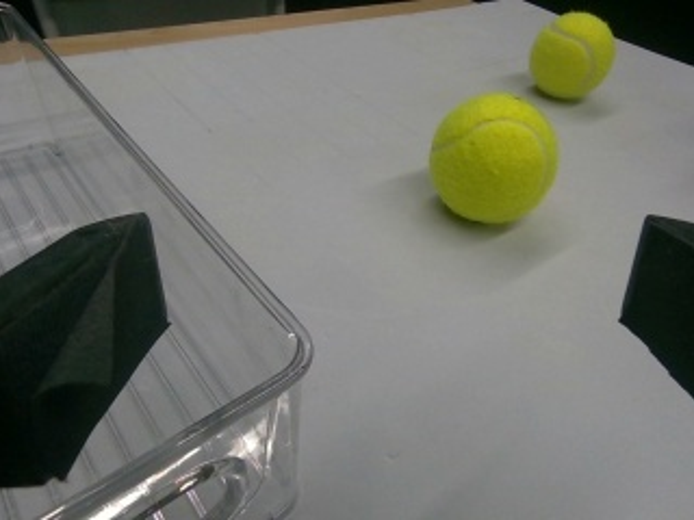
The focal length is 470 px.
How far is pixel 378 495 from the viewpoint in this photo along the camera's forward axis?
5.69 inches

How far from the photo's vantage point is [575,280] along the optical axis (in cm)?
22.8

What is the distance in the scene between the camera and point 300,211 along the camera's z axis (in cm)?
24.9

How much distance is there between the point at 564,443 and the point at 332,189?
6.72 inches

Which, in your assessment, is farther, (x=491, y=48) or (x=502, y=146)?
(x=491, y=48)

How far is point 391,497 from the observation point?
0.474 feet

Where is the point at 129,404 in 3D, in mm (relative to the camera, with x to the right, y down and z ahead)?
(-72, 48, 160)

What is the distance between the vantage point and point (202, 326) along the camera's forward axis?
0.19 m

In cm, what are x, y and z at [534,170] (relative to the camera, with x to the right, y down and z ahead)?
(9.0, -4.3, 22.0)

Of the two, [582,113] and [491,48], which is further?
[491,48]

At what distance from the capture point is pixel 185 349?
0.583 feet

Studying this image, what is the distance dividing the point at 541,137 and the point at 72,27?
4.896 feet

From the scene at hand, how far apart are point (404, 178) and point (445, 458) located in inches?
6.77

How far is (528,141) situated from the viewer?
21.6 centimetres

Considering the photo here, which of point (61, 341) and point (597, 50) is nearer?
point (61, 341)

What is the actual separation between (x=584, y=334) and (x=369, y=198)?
0.13 meters

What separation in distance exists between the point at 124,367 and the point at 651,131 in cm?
43.1

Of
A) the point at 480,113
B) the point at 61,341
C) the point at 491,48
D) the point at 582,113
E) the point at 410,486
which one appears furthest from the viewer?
the point at 491,48

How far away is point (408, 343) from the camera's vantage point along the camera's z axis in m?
0.19

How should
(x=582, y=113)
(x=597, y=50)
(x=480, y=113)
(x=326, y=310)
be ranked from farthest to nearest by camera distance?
(x=582, y=113)
(x=597, y=50)
(x=480, y=113)
(x=326, y=310)

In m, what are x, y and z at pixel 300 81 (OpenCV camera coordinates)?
(-0.036, -0.142, 0.375)

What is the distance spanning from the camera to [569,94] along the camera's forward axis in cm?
37.9

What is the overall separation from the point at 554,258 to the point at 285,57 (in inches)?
11.57
